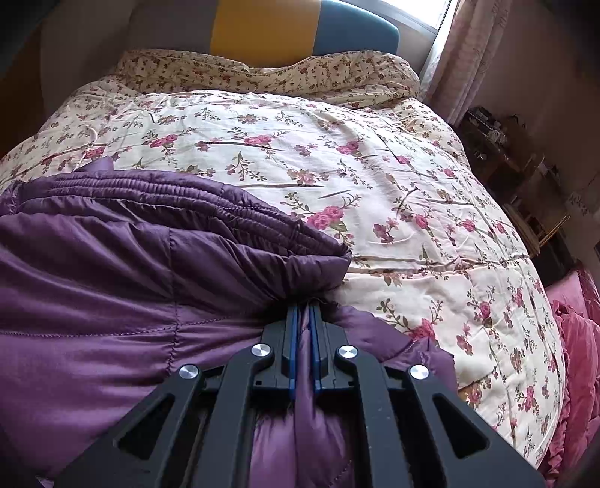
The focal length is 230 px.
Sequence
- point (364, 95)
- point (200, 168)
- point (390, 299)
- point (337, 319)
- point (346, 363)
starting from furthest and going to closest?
point (364, 95)
point (200, 168)
point (390, 299)
point (337, 319)
point (346, 363)

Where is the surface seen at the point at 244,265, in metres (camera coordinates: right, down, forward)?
(-0.026, 0.007, 0.105)

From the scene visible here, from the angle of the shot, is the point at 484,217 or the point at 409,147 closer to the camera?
the point at 484,217

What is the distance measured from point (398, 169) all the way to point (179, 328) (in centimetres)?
26.1

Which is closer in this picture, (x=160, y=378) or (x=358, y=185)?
(x=160, y=378)

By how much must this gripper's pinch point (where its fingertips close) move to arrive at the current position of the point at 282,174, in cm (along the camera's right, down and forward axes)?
(-1.6, -10.0, 5.4)

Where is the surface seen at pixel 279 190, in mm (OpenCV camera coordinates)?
(-16, -47, 172)

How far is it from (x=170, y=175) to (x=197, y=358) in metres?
0.11

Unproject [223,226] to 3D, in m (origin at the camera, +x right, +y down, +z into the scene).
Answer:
(-0.038, -0.012, 0.111)

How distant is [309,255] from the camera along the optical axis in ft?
0.38

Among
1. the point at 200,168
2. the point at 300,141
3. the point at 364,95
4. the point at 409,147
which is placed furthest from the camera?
the point at 364,95

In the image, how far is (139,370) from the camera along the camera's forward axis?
0.247ft

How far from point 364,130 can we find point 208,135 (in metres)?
0.20

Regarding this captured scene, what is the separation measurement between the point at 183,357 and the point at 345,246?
102mm

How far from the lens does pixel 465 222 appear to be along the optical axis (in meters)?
0.22

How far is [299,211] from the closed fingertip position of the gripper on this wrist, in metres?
0.07

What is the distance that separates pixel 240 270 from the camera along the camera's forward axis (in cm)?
10.4

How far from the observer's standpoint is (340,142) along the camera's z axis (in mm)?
239

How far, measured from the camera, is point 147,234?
9.7 centimetres

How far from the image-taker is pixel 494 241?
21.3 cm

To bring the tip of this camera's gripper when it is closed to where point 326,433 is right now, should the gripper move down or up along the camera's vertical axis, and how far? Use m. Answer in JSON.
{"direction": "down", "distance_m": 0.022}

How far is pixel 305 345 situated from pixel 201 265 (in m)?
0.06

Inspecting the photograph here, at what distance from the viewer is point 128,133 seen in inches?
7.31

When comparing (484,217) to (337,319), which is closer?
(337,319)

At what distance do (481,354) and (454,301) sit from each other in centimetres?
4.9

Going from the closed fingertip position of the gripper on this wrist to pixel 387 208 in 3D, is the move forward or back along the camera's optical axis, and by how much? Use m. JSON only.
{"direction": "forward", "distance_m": 0.058}

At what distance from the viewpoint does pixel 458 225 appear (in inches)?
8.20
